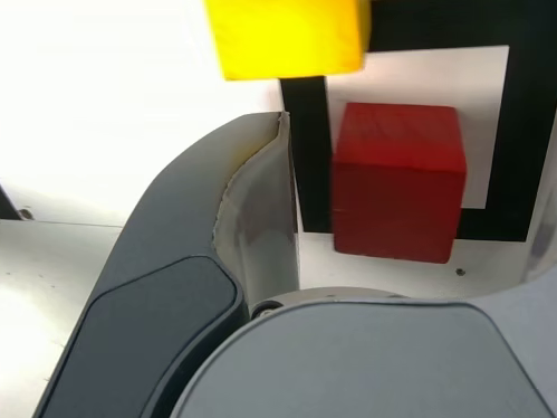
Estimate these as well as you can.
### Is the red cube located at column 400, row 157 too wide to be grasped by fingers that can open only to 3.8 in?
Nope.

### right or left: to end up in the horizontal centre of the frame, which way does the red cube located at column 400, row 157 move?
Left.

